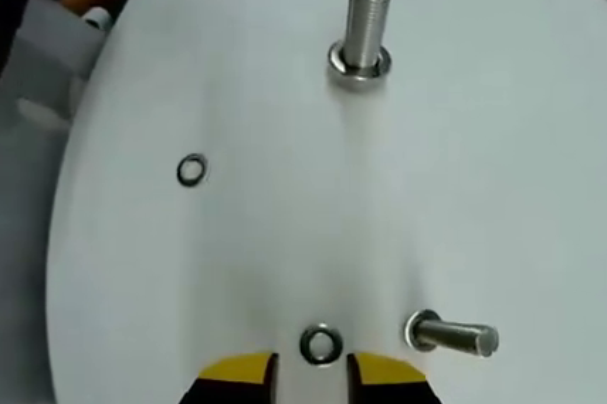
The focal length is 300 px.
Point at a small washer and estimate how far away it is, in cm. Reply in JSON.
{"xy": [319, 343], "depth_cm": 12.7}
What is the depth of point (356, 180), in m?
0.147
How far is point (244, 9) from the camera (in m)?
0.190
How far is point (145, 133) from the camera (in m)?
0.163
